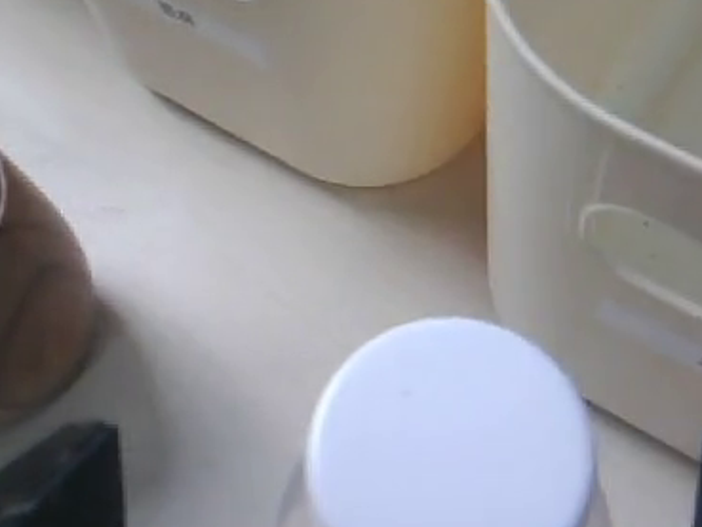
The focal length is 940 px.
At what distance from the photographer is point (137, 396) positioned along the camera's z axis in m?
0.304

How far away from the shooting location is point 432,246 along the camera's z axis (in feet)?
1.055

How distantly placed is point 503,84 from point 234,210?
0.541 feet

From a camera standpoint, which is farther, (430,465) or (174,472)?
(174,472)

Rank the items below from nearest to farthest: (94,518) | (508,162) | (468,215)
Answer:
(94,518), (508,162), (468,215)

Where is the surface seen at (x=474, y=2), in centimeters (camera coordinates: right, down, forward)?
(3.4, -7.1, 25.2)

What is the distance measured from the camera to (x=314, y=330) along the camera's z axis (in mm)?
310

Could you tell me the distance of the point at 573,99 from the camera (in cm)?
16.7

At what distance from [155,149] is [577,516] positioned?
0.266 meters

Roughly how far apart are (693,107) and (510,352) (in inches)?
9.77

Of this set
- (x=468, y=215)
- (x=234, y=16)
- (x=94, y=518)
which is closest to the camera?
(x=94, y=518)

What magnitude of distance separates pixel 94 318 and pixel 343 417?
0.633 ft

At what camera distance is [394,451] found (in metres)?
0.123

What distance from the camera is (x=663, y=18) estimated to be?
1.180ft

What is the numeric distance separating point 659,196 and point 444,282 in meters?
0.143

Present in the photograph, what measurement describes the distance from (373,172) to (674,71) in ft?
0.421

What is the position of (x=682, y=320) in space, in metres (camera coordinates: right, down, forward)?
(0.076, 0.013, 0.213)

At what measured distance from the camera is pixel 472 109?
0.314 metres

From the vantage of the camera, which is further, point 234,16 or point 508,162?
point 234,16

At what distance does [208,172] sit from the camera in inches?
13.59

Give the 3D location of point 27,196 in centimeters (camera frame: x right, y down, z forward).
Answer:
(-8.6, -1.8, 25.9)

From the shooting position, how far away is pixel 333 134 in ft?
0.979

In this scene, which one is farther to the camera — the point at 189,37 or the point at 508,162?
the point at 189,37
